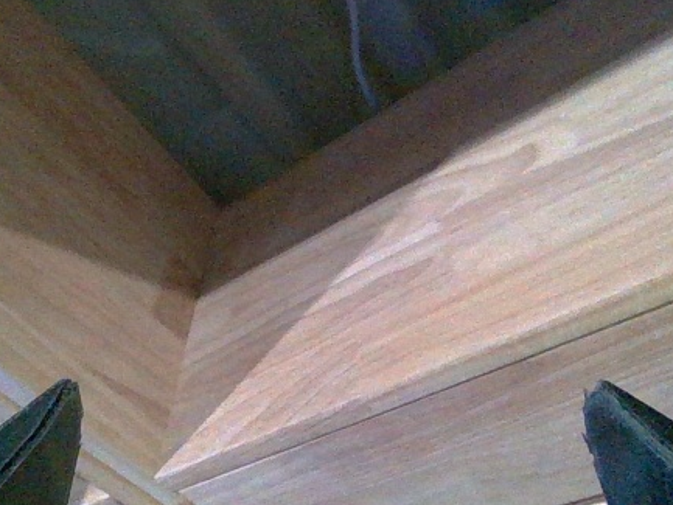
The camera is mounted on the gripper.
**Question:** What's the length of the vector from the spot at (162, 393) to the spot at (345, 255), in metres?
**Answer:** 0.157 metres

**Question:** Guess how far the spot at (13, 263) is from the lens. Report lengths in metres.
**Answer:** 0.352 metres

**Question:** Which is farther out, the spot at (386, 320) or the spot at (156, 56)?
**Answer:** The spot at (156, 56)

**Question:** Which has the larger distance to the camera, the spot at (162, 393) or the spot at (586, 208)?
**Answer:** The spot at (162, 393)

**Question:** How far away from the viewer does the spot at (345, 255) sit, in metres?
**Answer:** 0.430 metres

